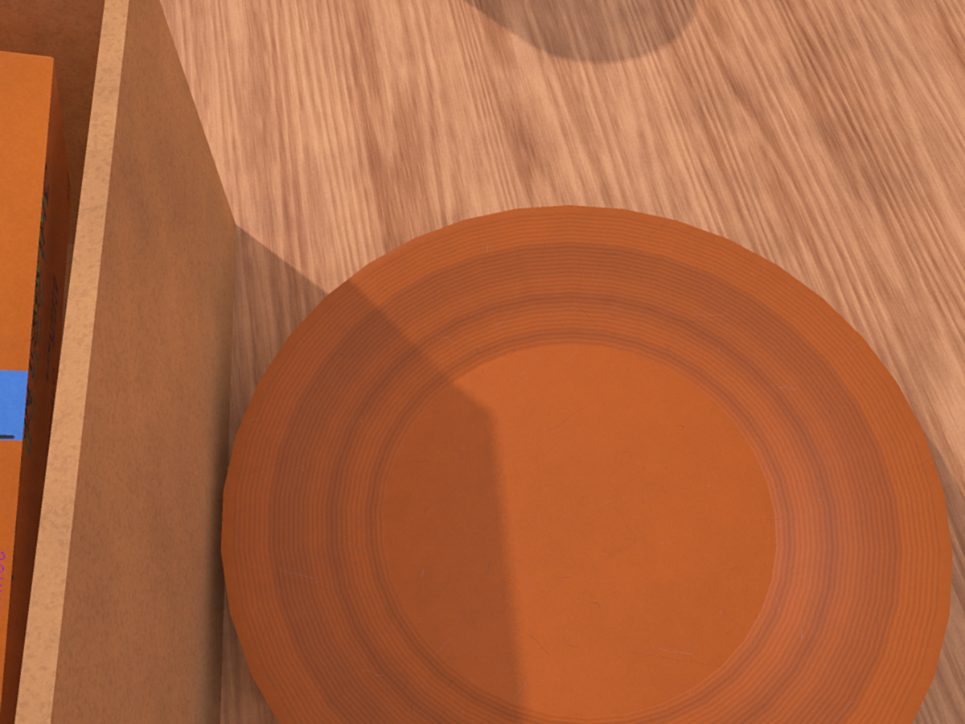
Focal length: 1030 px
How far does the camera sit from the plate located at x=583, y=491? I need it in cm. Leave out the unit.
30.8

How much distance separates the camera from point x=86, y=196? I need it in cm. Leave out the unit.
21.6

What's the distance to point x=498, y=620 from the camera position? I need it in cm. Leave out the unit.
28.9

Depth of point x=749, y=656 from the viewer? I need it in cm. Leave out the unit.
28.3

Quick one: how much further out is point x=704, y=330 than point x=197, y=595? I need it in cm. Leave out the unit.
6.4

